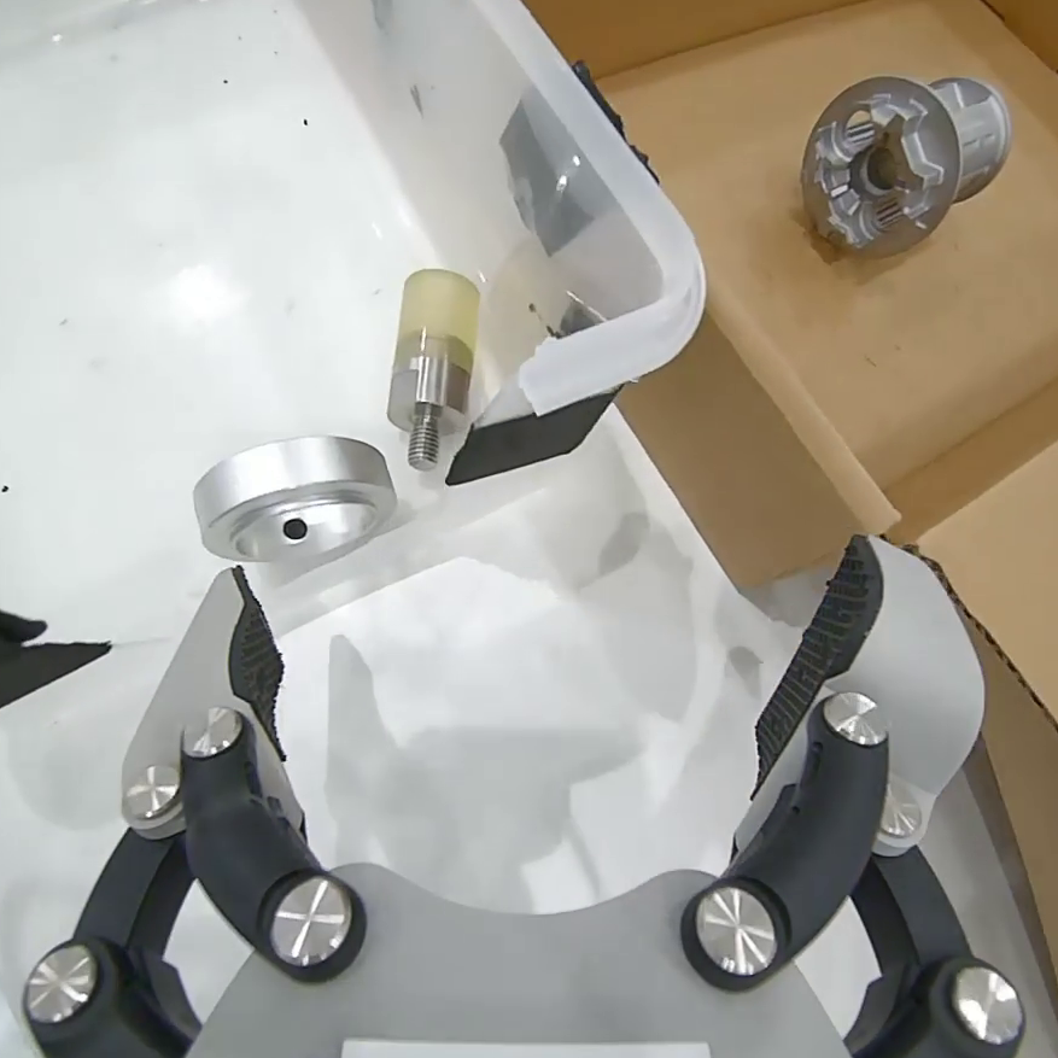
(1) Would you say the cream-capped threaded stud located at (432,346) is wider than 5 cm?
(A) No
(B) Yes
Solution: A
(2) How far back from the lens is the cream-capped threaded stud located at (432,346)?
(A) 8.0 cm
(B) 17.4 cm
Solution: B
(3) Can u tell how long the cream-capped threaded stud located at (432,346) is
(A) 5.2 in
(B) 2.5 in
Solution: B
